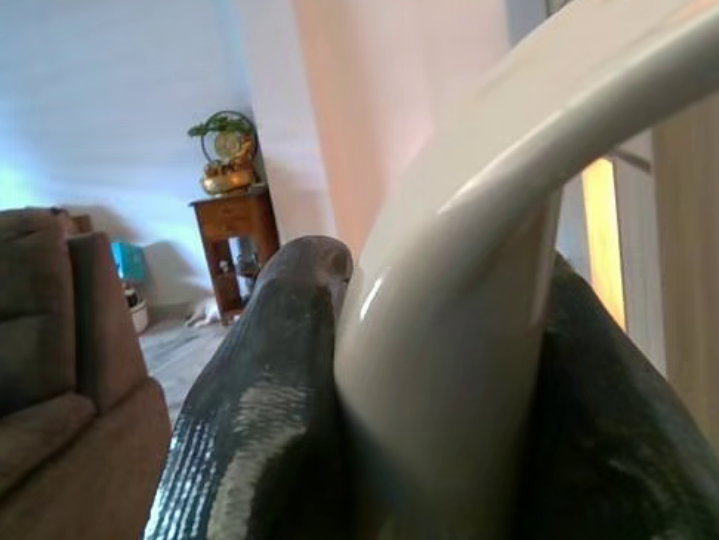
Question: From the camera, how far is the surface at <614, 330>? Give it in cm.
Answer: Around 6.7 centimeters.

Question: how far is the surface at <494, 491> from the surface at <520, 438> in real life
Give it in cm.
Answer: Around 0.6 centimeters.

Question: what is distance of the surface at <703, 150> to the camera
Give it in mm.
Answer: Around 919 millimeters.

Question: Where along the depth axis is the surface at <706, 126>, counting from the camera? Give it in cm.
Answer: Around 90.9 centimeters.

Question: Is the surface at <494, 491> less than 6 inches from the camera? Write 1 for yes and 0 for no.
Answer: 1

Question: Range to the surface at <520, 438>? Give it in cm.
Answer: Around 6.2 centimeters.

